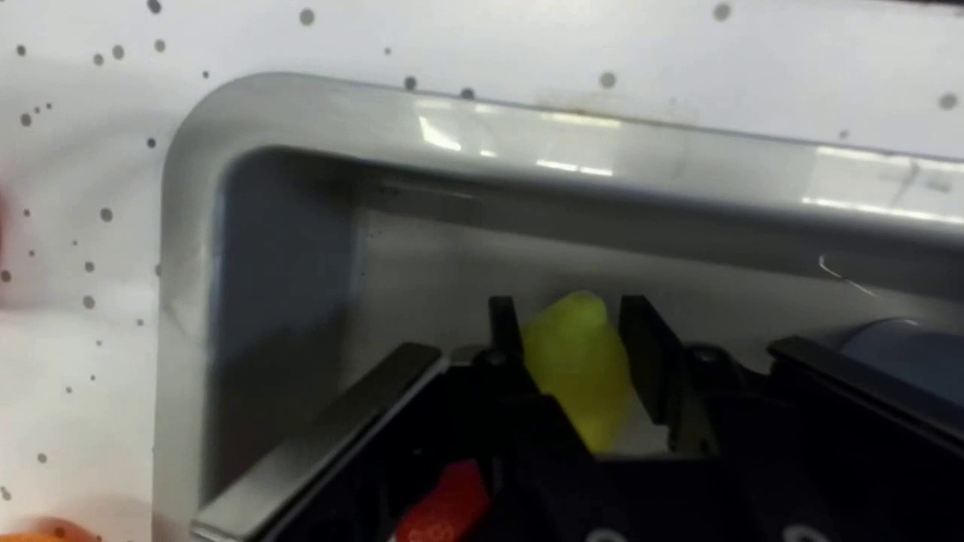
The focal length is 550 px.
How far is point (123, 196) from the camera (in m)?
0.130
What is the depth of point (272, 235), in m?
0.148
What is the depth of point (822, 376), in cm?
11.2
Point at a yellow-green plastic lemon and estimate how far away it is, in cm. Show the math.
Pixel: (577, 362)
Edge pixels: (549, 307), (619, 430)
Span in pixels = √((619 - 549)² + (430 - 307)²) = 142 px
Real span ≈ 3.9 cm
Distance from the camera = focal length · real span / span in pixels = 550 · 3.9 / 142 = 15.1 cm
